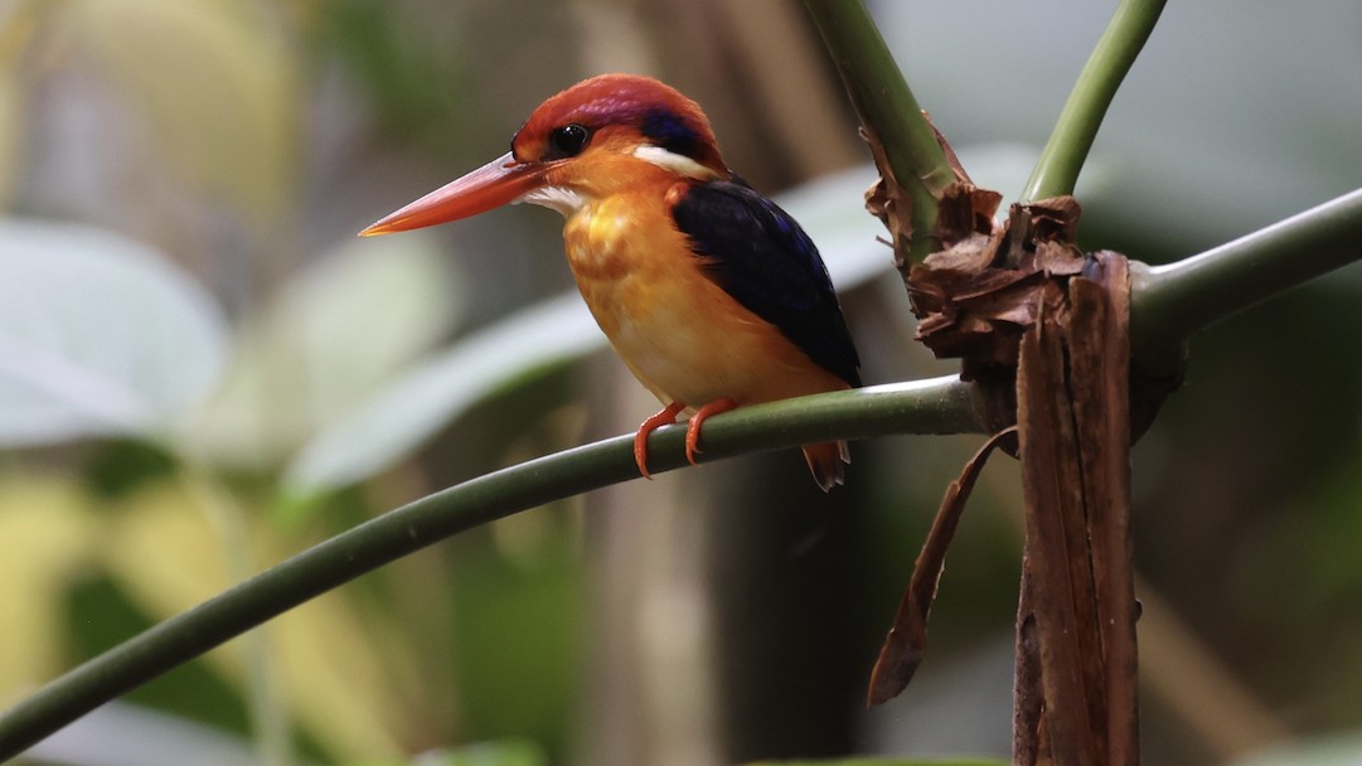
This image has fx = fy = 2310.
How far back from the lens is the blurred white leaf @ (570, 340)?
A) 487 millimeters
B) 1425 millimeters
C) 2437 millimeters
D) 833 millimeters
A) 487 millimeters
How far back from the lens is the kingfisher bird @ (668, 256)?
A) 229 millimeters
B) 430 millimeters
B) 430 millimeters
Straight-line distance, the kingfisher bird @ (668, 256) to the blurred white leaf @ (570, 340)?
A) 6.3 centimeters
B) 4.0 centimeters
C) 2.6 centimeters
A) 6.3 centimeters
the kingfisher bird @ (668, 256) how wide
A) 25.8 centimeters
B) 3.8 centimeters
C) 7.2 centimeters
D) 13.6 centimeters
B) 3.8 centimeters
